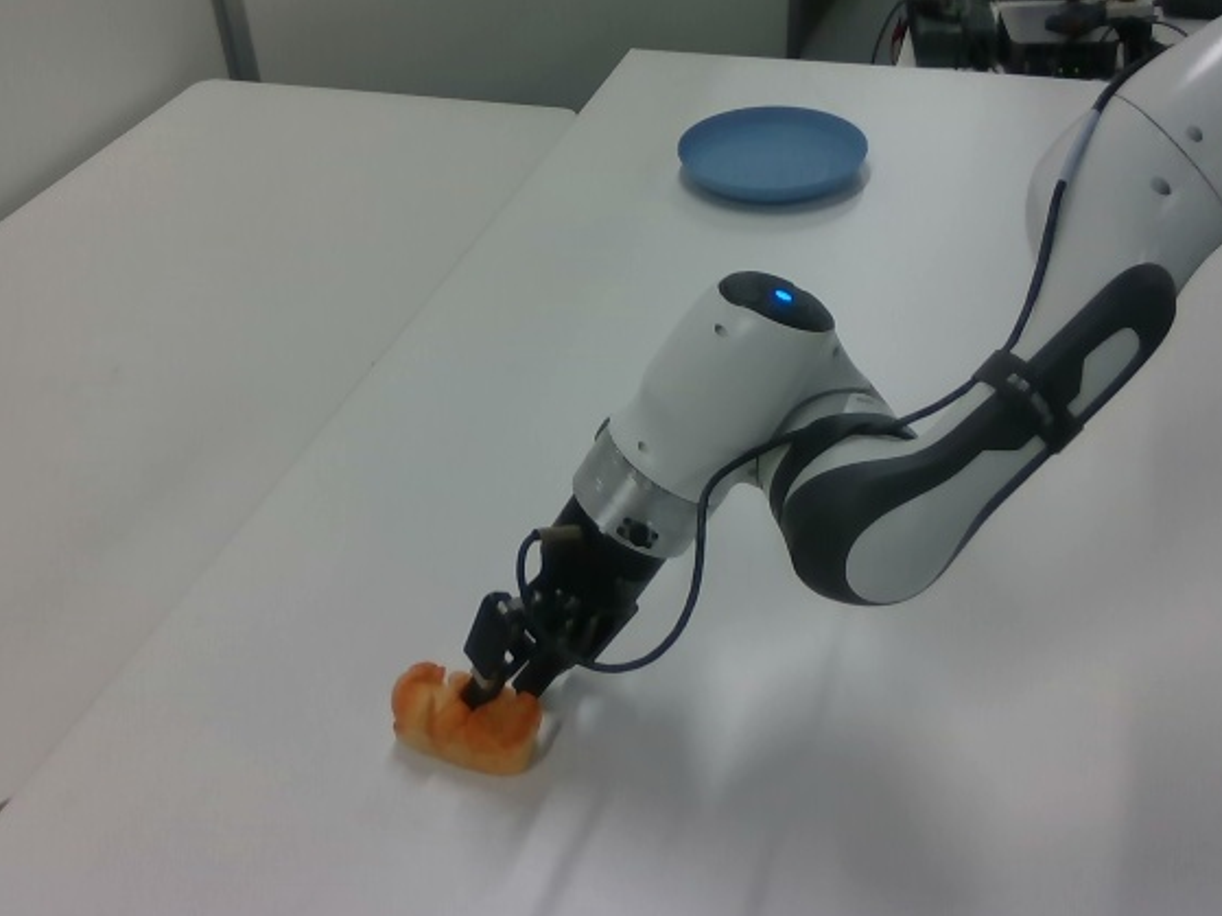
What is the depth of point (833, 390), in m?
0.812
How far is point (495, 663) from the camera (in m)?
0.861
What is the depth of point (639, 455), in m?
0.799
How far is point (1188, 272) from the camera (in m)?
0.754
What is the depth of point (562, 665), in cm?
92.4
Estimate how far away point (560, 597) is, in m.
0.858
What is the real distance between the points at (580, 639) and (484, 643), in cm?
7.7
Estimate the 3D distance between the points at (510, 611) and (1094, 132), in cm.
44.9
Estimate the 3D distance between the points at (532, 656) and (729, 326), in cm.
26.4
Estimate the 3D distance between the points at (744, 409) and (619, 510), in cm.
10.1
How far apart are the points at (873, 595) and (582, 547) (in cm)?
18.2
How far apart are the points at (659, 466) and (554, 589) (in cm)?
11.5
